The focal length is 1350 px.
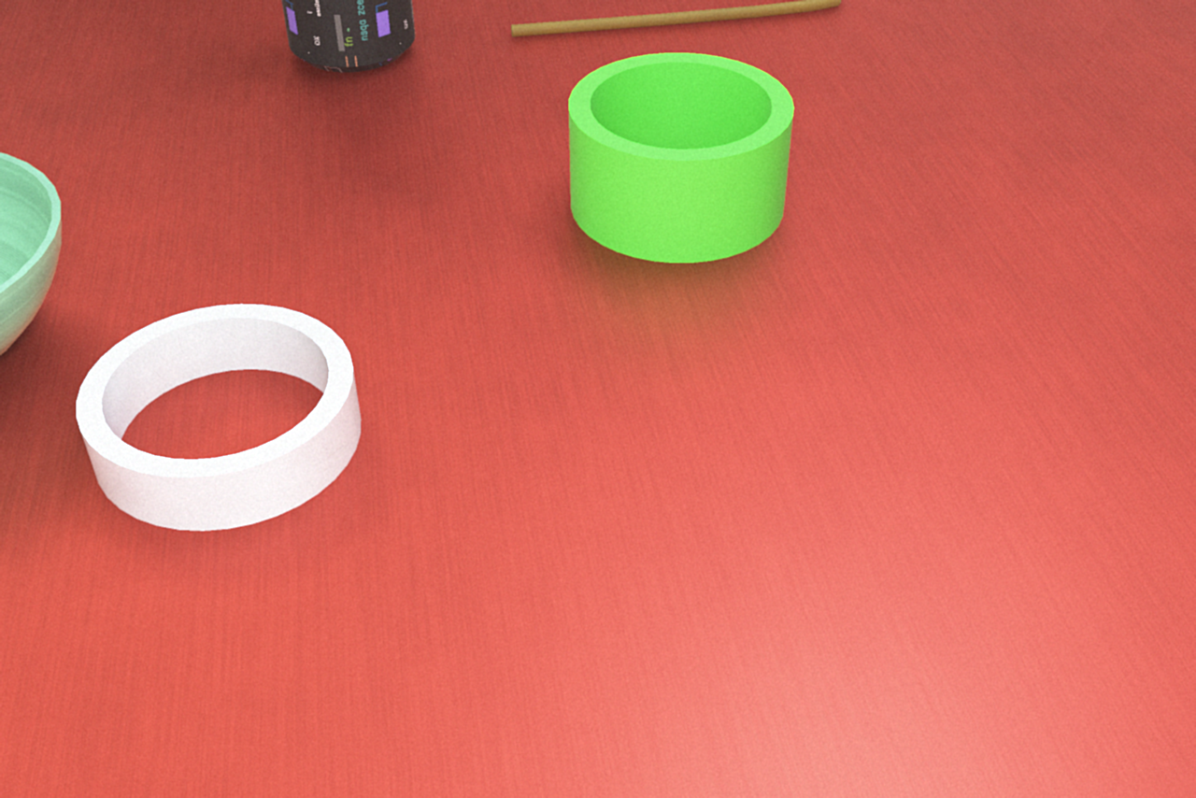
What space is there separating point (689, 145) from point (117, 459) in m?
0.301

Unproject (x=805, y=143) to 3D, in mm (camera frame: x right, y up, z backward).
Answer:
(97, 120, -630)

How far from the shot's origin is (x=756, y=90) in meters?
0.576

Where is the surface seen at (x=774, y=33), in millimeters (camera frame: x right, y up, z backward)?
(94, 196, -720)

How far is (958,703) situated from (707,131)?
0.309m

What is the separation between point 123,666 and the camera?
39.7cm

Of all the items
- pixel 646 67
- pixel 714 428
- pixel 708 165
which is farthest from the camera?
pixel 646 67

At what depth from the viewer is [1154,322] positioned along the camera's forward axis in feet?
1.715

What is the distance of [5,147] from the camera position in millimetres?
632

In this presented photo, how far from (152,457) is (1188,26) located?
0.587 meters

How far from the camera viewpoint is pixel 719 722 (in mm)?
381

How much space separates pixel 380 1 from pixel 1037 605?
1.429ft

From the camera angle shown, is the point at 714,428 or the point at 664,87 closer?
the point at 714,428

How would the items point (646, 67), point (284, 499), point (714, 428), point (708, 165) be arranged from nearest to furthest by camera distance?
point (284, 499)
point (714, 428)
point (708, 165)
point (646, 67)

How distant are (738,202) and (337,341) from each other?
0.569 ft

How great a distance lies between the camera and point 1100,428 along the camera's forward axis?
1.561 ft

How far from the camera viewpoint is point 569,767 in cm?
37.0

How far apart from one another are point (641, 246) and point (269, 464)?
0.193 metres

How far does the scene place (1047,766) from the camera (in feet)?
1.211

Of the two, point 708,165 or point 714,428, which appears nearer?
point 714,428

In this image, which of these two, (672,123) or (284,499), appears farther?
(672,123)

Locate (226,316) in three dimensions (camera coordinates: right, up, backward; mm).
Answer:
(-135, 30, -489)

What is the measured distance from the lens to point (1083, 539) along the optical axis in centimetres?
43.5
